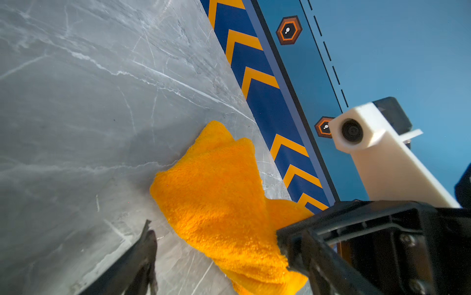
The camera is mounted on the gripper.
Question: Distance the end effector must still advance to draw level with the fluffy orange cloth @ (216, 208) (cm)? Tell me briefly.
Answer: 3.6 cm forward.

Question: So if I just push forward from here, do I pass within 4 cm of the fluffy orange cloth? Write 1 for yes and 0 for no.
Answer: 1

